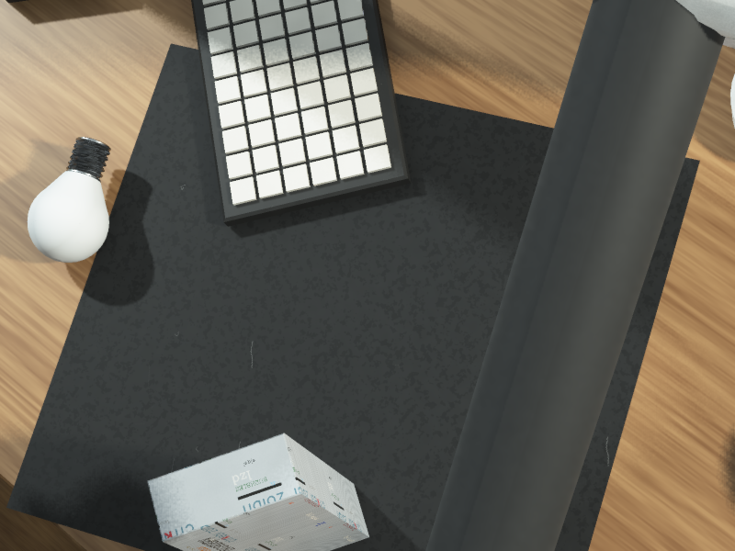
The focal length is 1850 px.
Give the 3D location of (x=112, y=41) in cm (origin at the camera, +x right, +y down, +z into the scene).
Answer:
(-18.3, -16.8, 133.0)

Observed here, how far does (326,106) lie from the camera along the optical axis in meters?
1.262

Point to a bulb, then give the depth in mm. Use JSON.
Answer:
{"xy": [73, 207], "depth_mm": 1242}

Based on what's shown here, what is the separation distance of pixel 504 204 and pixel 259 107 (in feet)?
0.602

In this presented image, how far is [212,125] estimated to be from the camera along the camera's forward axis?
127.8cm

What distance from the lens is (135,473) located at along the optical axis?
4.051 ft

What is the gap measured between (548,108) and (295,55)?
0.179 meters

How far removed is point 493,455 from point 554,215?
4.25 inches

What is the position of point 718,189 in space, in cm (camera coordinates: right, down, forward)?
(22.8, -5.6, 119.8)

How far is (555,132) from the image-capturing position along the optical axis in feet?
2.451

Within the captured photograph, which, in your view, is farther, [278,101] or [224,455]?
[278,101]

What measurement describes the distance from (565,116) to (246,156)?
21.52 inches

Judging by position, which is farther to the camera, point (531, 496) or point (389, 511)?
point (389, 511)

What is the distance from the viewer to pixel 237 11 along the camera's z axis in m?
1.294

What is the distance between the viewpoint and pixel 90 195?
4.113 ft

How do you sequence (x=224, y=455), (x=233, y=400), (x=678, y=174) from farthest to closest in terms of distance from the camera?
(x=233, y=400)
(x=224, y=455)
(x=678, y=174)

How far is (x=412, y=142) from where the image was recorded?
49.43 inches

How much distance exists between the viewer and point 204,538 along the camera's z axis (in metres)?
1.059
